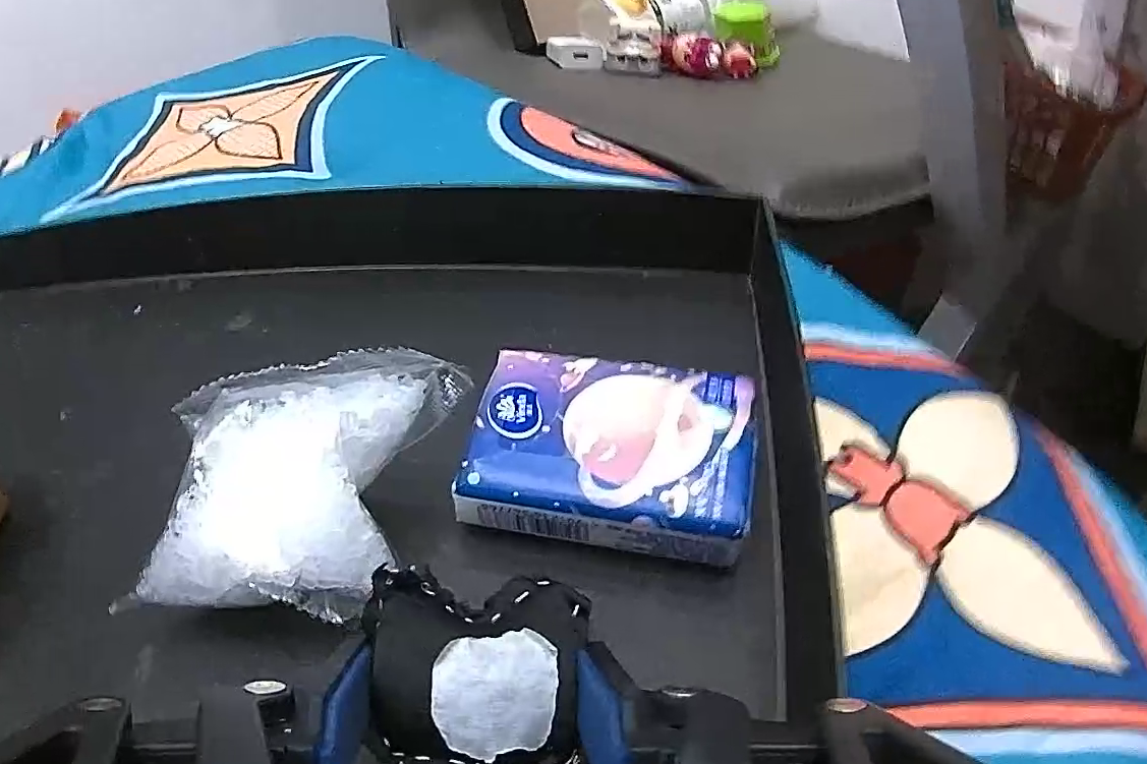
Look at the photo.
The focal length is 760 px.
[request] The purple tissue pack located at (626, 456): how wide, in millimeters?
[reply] roughly 67 millimeters
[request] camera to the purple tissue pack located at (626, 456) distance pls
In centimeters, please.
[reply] Somewhere near 17.2 centimeters.
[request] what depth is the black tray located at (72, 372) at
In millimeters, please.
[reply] Maybe 257 millimeters.
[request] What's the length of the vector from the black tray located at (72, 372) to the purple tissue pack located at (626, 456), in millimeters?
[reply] About 209 millimeters, straight-line.
